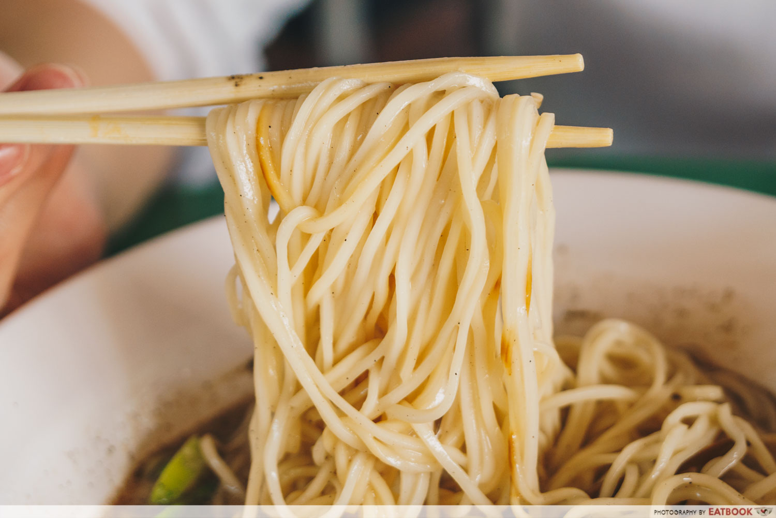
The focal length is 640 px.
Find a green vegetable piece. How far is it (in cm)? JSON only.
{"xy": [179, 474], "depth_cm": 15.6}
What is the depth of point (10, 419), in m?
0.15
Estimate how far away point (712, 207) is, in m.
0.18
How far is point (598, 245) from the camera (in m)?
0.19
